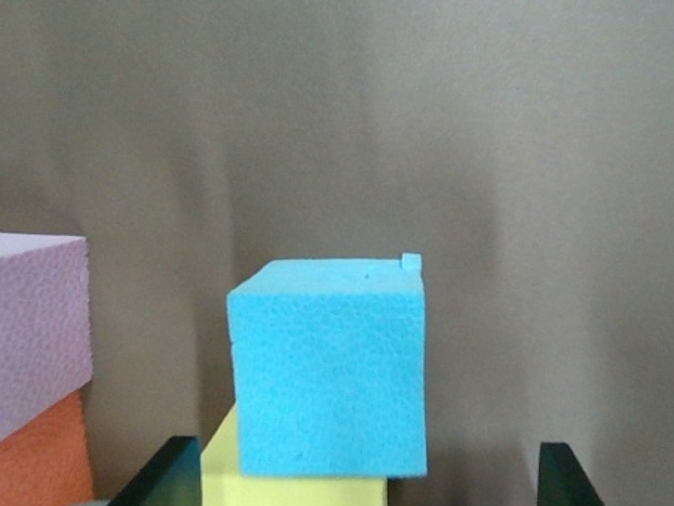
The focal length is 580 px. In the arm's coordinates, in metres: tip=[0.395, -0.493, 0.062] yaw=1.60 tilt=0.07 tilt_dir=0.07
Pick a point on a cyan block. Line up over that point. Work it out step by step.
Cyan block: pixel (330, 370)
Spot straight below the gripper: (371, 463)
Offset right in the image ≈ -0.011 m
Offset up in the image ≈ 0.029 m
Image right, in the arm's axes = (cos(yaw), sin(yaw)) = (cos(1.60), sin(1.60)) = (-0.029, 1.000)
Image up, in the arm's axes = (-sin(yaw), cos(yaw)) = (-1.000, -0.029)
Move = offset right × image right + offset up × image up = -0.011 × (-0.029, 1.000) + 0.029 × (-1.000, -0.029) = (-0.029, -0.012) m
Target = tip + move = (0.395, -0.493) + (-0.029, -0.012) = (0.366, -0.505) m
Length of the move = √((-0.029)² + (-0.012)²) = 0.031 m
Already lined up (within 0.02 m)? 0.031 ≥ 0.02, so no
